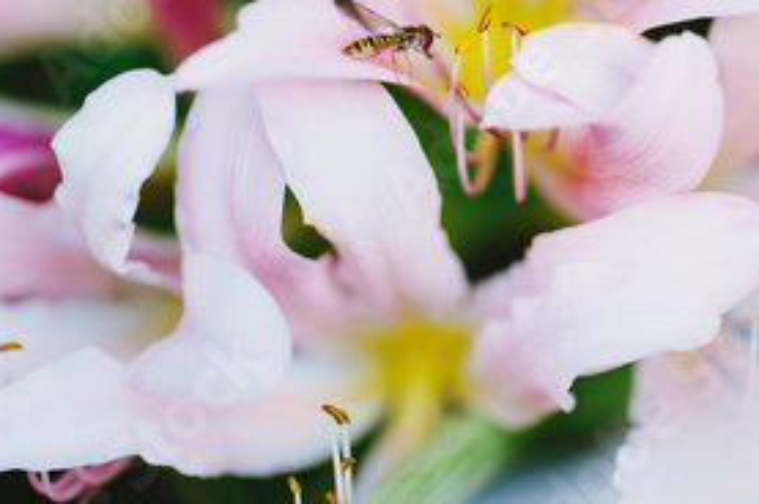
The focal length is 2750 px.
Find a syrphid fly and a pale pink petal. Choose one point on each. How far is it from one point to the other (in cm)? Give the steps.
Syrphid fly: at (387, 34), depth ≈ 30.4 cm
Pale pink petal: at (149, 425), depth ≈ 29.8 cm
Offset across the image ≈ 5.0 cm
Depth offset = 30.4 − 29.8 = 0.6 cm
Straight-line distance = √(offset across the image² + depth offset²) = √(5.0² + 0.6²) = 5.0 cm
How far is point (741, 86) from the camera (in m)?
0.310
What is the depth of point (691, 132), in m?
0.285
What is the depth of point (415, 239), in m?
0.302
